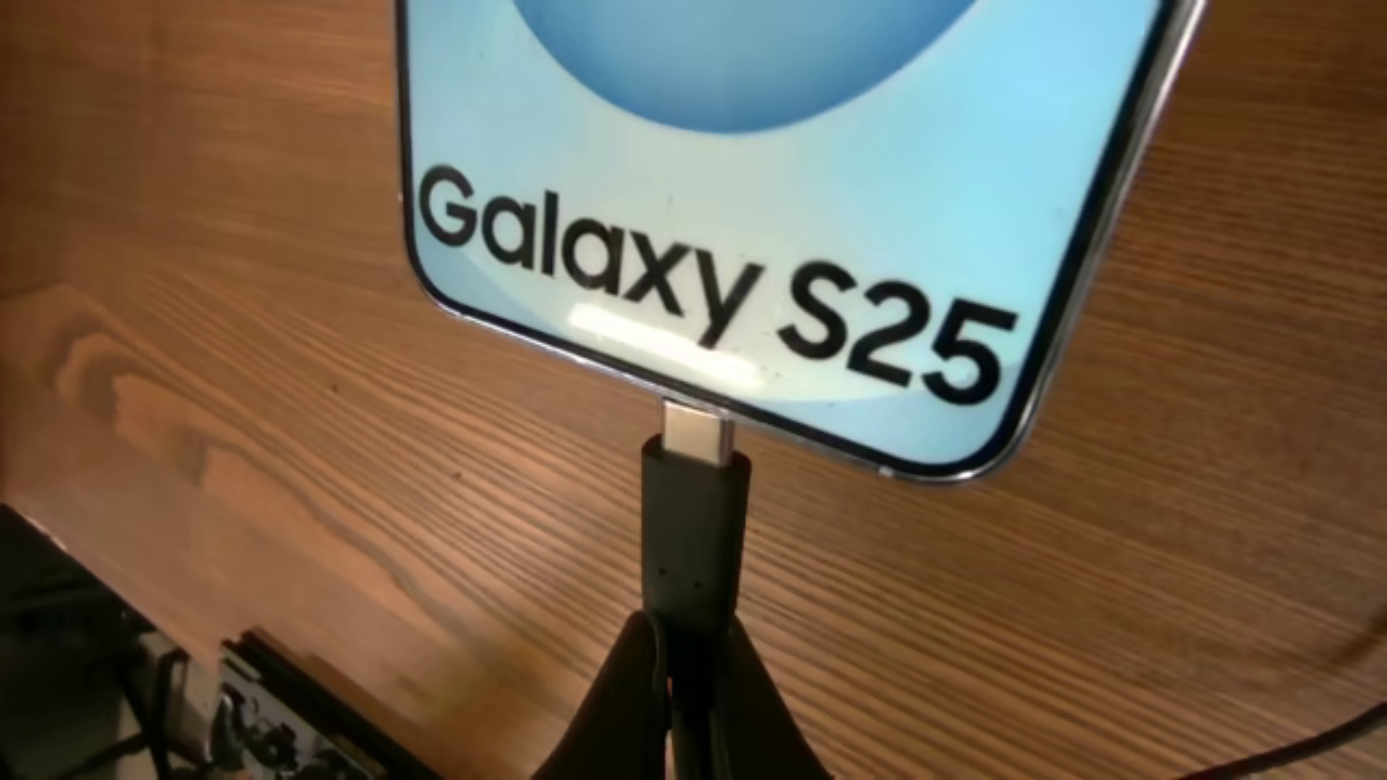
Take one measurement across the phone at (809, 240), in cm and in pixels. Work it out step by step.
Real span ~ 7.0 cm
Opposite edges: (408, 240), (1106, 240)
Span in the image = 1106 - 408 = 698 px
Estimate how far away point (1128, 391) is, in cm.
22.2
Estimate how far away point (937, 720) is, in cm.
26.1
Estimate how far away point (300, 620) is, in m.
0.44
